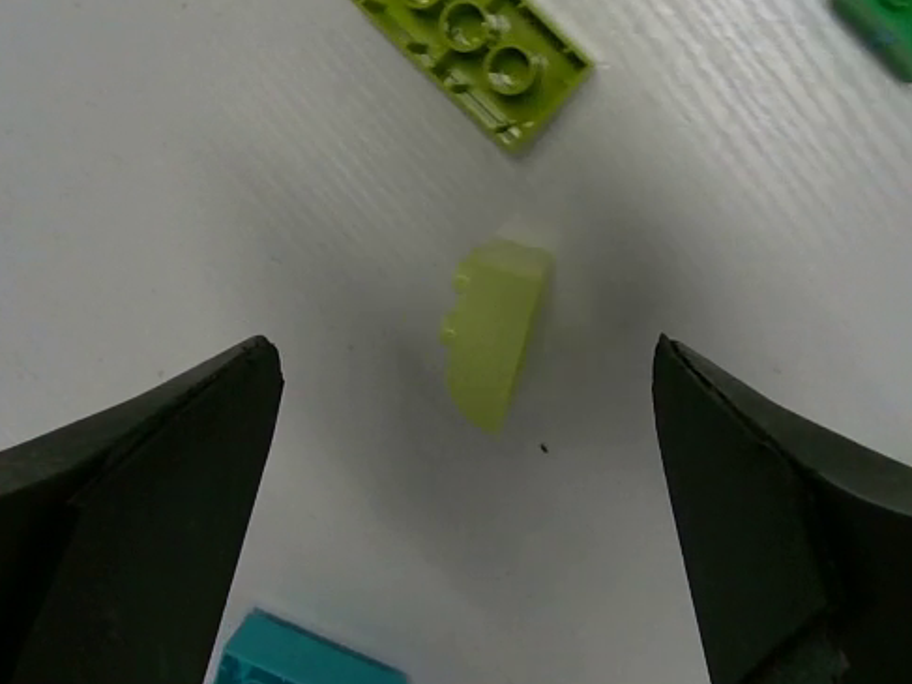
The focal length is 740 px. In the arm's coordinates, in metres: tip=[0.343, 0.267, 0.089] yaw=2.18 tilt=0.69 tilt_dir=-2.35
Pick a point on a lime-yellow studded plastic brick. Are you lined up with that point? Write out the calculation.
Lime-yellow studded plastic brick: at (502, 280)
Spot straight below the gripper: (501, 298)
Error right in the picture ≈ 0.000 m
Error up in the picture ≈ 0.005 m
Picture right, in the arm's axes = (cos(yaw), sin(yaw)) = (cos(2.18), sin(2.18)) = (-0.572, 0.820)
Picture up, in the arm's axes = (-sin(yaw), cos(yaw)) = (-0.820, -0.572)
Move = error right * picture right + error up * picture up = 0.000 * (-0.572, 0.820) + 0.005 * (-0.820, -0.572) = (-0.004, -0.003) m
New position = tip + move = (0.343, 0.267) + (-0.004, -0.003) = (0.339, 0.264) m
Distance to move = sqrt((-0.004)^2 + (-0.003)^2) = 0.005 m
Lined up (within 0.02 m)? 0.005 < 0.02, so yes
